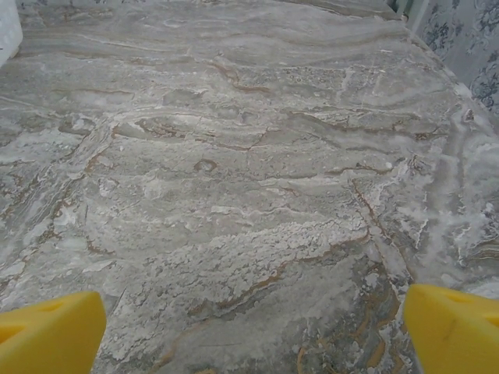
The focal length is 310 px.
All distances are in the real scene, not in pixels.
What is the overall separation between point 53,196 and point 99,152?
41mm

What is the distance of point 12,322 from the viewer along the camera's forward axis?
2.84 inches

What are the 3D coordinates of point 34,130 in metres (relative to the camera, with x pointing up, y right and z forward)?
(0.041, -0.155, 0.217)

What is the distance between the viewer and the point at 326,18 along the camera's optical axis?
339 mm

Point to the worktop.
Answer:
[235, 155]

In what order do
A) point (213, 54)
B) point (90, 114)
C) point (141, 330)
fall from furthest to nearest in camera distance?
point (213, 54) → point (90, 114) → point (141, 330)

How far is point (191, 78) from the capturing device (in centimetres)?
26.1

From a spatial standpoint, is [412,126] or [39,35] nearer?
[412,126]

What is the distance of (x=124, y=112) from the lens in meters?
0.231

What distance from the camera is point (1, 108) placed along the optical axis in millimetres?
231

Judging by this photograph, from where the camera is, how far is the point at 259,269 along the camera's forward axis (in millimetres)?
158

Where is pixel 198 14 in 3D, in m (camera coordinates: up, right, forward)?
(0.193, -0.057, 0.337)

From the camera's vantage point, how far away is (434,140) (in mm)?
222

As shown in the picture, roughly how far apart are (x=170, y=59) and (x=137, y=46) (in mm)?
41

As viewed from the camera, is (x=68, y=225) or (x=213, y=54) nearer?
(x=68, y=225)

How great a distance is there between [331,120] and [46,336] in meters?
0.213

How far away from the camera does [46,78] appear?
25.6 cm

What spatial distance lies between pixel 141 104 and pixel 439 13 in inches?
15.02
